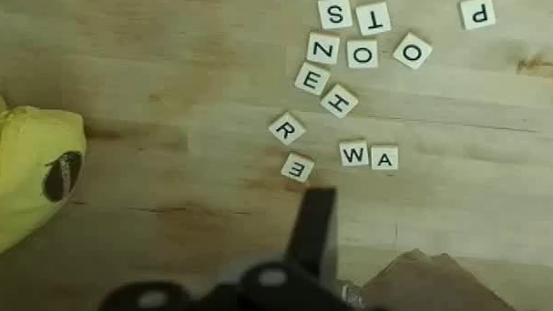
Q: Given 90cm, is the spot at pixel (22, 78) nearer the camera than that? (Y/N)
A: Y.
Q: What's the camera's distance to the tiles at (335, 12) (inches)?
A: ~15.8in.
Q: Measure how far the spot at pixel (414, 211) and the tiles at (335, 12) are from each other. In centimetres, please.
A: ~16.7cm.
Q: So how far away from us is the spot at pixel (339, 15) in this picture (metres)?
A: ~0.401m.
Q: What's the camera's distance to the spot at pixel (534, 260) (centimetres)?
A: ~49.6cm.
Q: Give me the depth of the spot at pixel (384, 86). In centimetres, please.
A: ~42.8cm.
